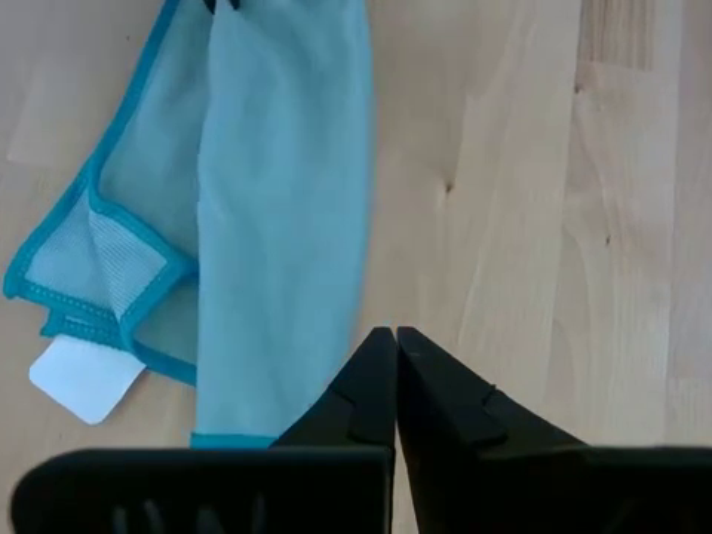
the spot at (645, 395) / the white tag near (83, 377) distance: 8.7 inches
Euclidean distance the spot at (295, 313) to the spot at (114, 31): 6.0 inches
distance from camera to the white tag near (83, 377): 7.1 inches
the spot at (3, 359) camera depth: 7.1 inches
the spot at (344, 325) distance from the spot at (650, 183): 5.8 inches
